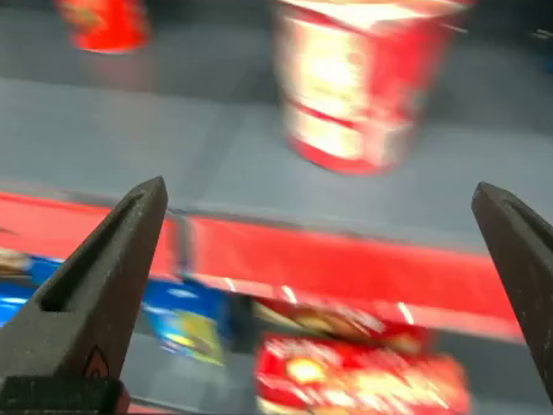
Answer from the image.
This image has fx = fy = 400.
### Depth to the spot at <244, 267>, please. Round it.
25 cm

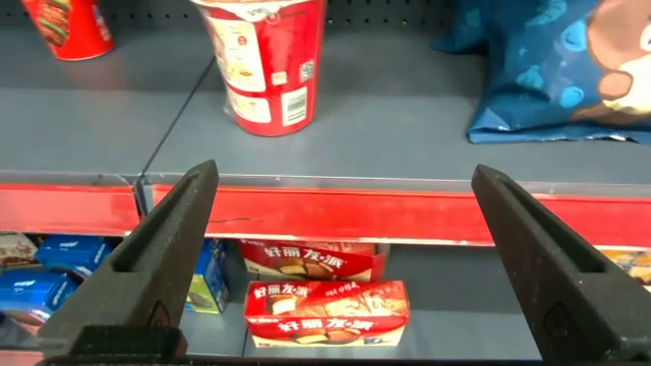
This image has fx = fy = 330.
### Depth to the spot at <555, 137>, please. Round it.
26 cm

